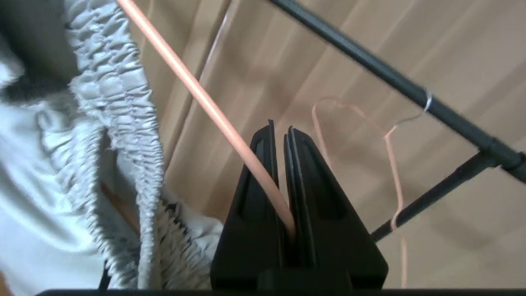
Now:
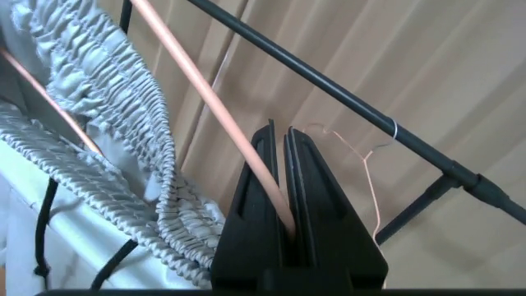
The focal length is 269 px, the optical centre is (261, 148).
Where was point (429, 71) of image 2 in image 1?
[457, 34]
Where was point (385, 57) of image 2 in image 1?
[408, 17]
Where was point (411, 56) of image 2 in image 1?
[438, 16]
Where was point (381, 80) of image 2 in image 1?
[401, 45]
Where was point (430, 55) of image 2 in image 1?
[460, 15]
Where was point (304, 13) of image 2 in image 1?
out of view
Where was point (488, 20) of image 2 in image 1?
out of view
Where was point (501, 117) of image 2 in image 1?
out of view
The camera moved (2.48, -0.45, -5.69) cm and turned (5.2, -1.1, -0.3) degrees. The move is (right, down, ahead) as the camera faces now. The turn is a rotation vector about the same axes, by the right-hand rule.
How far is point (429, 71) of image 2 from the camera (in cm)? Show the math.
Same point in image 1: (457, 34)
Lens distortion: small
Without the rotation = (457, 34) rotated by (-5.2, 1.1, 0.3) degrees = (459, 61)
Shift in x = 459 - 429 = 30 px
Pixels from centre = 459 - 261 = 198 px
Depth = (focal length × move right - pixels from centre × move ahead) / shift = (269 × 2.48 - 198 × (-5.69)) / 30 = (667.12 - (-1126.62)) / 30 = 1793.74 / 30 = 59.8 cm
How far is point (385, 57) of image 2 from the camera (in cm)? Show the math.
Same point in image 1: (408, 17)
Lens distortion: small
Without the rotation = (408, 17) rotated by (-5.2, 1.1, 0.3) degrees = (410, 46)
Shift in x = 410 - 385 = 25 px
Pixels from centre = 410 - 261 = 149 px
Depth = (focal length × move right - pixels from centre × move ahead) / shift = (269 × 2.48 - 149 × (-5.69)) / 25 = (667.12 - (-847.81)) / 25 = 1514.93 / 25 = 60.6 cm
